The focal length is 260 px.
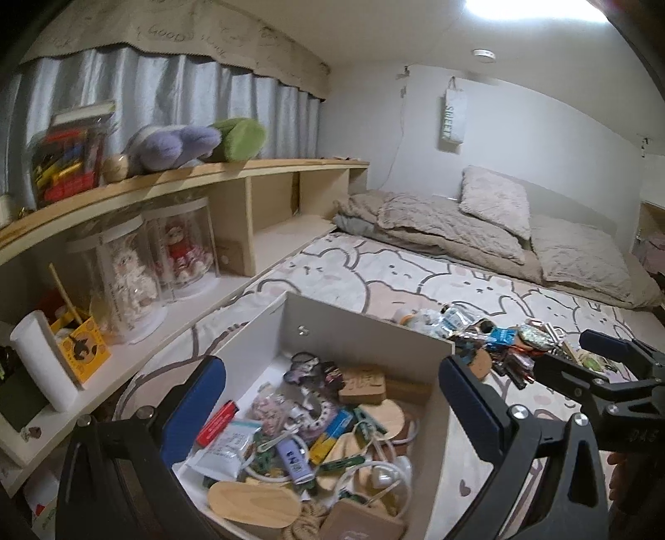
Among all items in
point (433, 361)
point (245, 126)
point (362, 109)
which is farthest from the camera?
point (362, 109)

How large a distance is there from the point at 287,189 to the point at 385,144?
24.94 inches

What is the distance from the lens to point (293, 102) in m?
1.001

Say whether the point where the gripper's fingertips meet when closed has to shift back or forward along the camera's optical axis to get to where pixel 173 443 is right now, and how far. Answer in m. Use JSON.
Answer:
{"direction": "back", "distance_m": 0.070}

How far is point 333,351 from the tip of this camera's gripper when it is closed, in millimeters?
284

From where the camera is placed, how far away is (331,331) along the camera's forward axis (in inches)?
15.39

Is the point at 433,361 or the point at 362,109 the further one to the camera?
the point at 362,109

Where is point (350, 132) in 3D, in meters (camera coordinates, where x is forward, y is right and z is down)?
(1.296, 0.122, -0.891)

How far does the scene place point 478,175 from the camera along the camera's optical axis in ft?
3.412

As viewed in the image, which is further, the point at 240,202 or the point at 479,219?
the point at 479,219

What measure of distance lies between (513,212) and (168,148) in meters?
1.270

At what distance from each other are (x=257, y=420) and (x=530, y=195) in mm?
1562

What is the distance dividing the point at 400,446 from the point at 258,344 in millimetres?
245

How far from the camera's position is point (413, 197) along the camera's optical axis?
3.445 ft

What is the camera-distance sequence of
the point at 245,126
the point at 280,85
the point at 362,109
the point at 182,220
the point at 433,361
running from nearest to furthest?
the point at 433,361 → the point at 245,126 → the point at 182,220 → the point at 280,85 → the point at 362,109

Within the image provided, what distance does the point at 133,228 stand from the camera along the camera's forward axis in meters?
0.343

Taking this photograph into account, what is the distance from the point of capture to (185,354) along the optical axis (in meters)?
0.389

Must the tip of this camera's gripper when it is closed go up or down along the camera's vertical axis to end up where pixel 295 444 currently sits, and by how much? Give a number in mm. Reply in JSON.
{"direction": "down", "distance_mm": 155}

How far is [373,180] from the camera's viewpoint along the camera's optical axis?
1.387m

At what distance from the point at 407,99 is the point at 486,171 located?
1.911 ft

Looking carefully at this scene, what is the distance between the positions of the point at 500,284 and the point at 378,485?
830 millimetres

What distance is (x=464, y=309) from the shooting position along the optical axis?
0.647 meters

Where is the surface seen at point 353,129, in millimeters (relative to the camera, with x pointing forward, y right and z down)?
(1284, 136, -906)

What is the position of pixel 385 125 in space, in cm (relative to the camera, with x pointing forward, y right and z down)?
(120.7, 31.3, -89.4)

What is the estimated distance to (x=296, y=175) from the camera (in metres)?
1.147

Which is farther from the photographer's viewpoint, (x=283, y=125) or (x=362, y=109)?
(x=362, y=109)

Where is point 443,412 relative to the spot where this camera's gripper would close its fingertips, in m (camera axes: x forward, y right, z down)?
(0.114, 0.129, 0.110)
